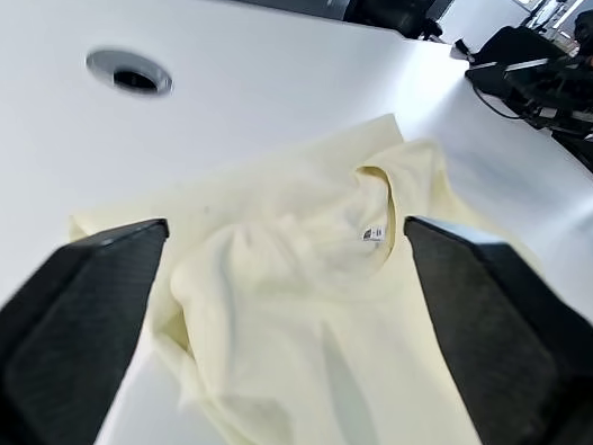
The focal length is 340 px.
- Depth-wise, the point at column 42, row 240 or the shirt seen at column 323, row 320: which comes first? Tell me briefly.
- It's the point at column 42, row 240.
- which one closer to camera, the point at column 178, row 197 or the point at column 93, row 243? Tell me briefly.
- Pretty sure it's the point at column 93, row 243.
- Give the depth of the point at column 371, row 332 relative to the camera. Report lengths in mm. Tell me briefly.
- Close to 199 mm.
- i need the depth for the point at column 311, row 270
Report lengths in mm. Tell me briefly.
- Roughly 210 mm.
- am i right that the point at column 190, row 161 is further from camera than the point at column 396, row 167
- no
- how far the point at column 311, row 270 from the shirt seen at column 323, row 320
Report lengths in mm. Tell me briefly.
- Approximately 33 mm.
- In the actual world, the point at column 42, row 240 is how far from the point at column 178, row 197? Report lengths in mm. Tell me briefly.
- I get 68 mm.
